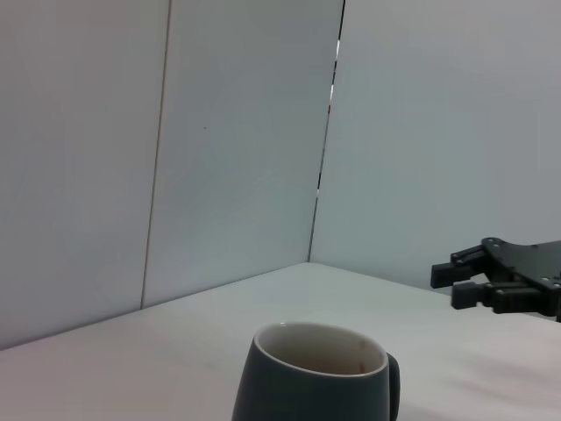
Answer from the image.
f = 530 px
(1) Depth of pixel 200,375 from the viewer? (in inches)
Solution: 17.8 inches.
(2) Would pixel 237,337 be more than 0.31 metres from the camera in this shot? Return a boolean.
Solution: True
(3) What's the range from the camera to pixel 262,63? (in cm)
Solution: 69.9 centimetres from the camera.
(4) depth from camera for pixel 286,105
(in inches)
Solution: Close to 30.4 inches.
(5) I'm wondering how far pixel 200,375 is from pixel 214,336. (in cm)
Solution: 9.2 centimetres
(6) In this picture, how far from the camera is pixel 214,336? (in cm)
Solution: Depth: 54.3 centimetres.
